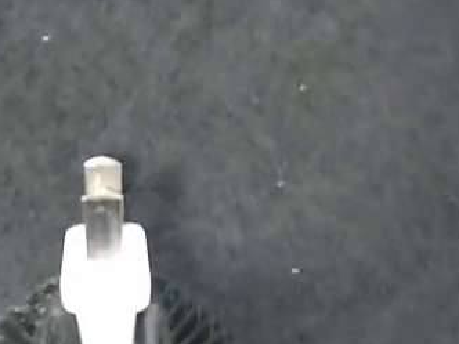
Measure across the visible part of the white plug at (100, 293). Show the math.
Real size ~ 1.6 cm
Edge pixels: (60, 289), (150, 298)
Size in pixels = sqrt((150 - 60)**2 + (298 - 289)**2) = 90 px
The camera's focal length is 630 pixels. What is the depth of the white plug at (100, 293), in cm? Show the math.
Depth = focal length * real size / size in pixels = 630 * 1.6 / 90 = 11.2 cm
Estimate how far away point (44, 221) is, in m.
0.113
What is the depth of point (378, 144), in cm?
11.3
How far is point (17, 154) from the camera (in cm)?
10.9
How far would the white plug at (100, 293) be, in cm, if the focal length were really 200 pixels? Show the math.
Depth = focal length * real size / size in pixels = 200 * 1.6 / 90 = 3.6 cm
